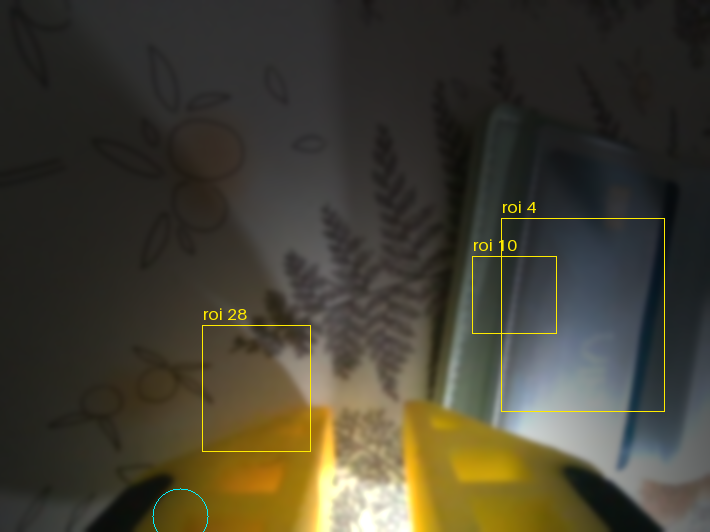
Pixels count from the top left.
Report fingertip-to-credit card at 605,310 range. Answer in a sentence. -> Right now, the credit card at 605,310 is 0.071 m from the gripper tips.
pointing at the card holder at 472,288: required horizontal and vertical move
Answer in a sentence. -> The sideways and vertical offset from the gripper's axis to the card holder at 472,288 is 0.024 m right and 0.024 m up.
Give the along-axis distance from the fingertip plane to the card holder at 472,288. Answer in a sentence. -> The approach depth from the fingertips to the card holder at 472,288 is about 0.018 m.
